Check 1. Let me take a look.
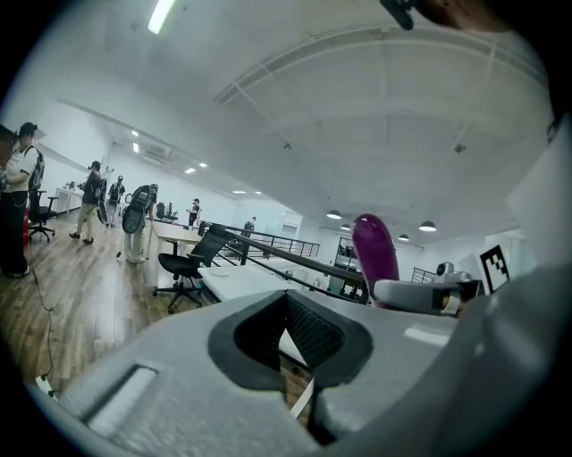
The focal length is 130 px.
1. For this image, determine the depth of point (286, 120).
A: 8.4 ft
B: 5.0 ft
A
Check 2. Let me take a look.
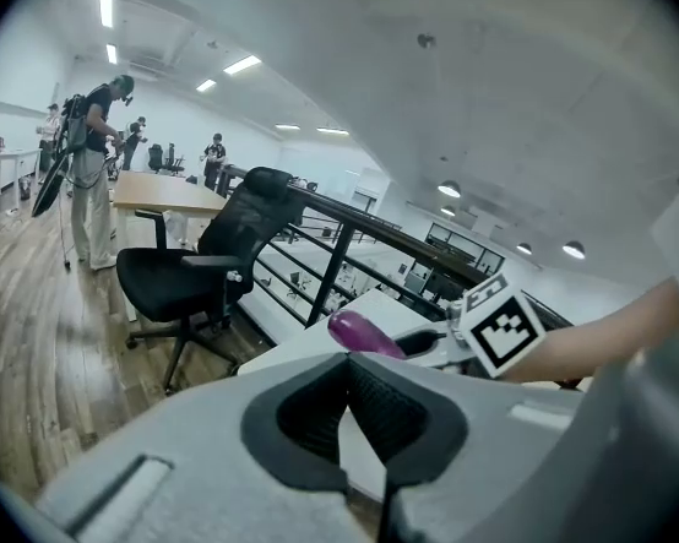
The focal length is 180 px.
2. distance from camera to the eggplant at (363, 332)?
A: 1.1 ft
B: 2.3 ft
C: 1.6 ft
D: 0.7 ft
D
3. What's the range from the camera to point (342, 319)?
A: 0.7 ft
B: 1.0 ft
A
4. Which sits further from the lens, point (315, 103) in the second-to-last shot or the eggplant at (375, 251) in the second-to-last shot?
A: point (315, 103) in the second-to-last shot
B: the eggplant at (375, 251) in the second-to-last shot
A
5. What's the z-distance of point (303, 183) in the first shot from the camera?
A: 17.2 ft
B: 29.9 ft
A
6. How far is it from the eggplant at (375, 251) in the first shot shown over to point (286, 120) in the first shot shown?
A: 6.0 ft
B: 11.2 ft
B
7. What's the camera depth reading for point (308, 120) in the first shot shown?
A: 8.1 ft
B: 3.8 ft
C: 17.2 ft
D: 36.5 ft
A
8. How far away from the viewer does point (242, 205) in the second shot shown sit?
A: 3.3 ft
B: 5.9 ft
A
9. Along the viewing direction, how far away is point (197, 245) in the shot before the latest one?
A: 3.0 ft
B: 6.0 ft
B
